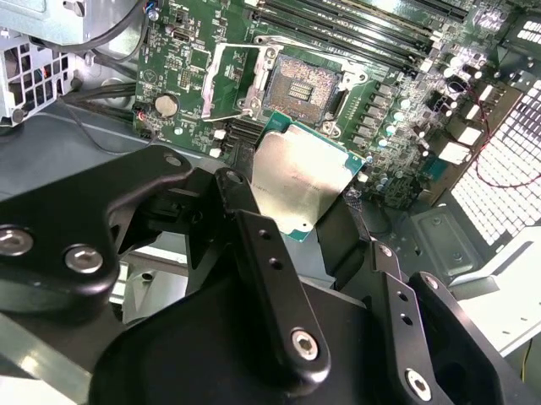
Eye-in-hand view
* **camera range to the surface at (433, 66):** 28.3cm.
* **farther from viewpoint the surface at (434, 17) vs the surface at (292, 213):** The surface at (434, 17).
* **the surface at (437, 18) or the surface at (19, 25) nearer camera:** The surface at (19, 25).
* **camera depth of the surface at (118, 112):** 33.3cm.
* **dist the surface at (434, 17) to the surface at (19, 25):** 29.2cm.
